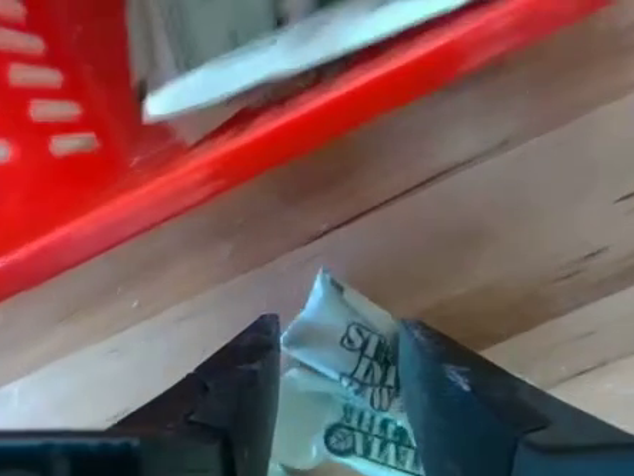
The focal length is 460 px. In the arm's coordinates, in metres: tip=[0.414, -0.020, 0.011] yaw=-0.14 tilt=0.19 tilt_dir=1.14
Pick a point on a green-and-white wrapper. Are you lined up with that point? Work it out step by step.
Green-and-white wrapper: at (346, 375)
Spot straight below the gripper: (346, 342)
Error right in the picture ≈ 0.000 m
Error up in the picture ≈ -0.008 m
Picture right, in the arm's axes = (cos(yaw), sin(yaw)) = (cos(-0.14), sin(-0.14)) = (0.990, -0.140)
Picture up, in the arm's axes = (-sin(yaw), cos(yaw)) = (0.140, 0.990)
Move = error right · picture right + error up · picture up = 0.000 · (0.990, -0.140) + (-0.008) · (0.140, 0.990) = (-0.001, -0.008) m
Goal = tip + move = (0.414, -0.020) + (-0.001, -0.008) = (0.413, -0.028) m
Length of the move = √((-0.001)² + (-0.008)²) = 0.008 m
Lined up (within 0.02 m)? 0.008 < 0.02, so yes
